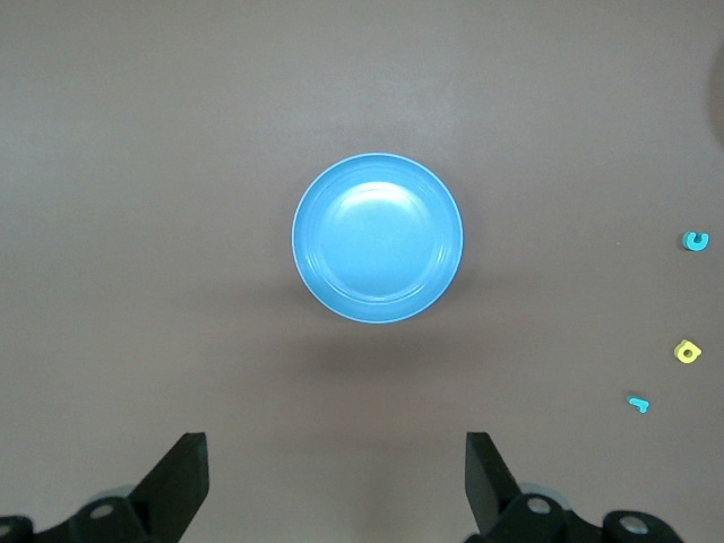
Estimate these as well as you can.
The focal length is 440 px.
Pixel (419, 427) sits 57.3 cm from the camera.
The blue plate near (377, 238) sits 52.5 cm from the camera.
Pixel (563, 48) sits 48.4 cm from the camera.
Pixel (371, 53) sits 49.1 cm from the camera.
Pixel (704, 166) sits 50.3 cm from the camera.
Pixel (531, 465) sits 57.9 cm from the camera.
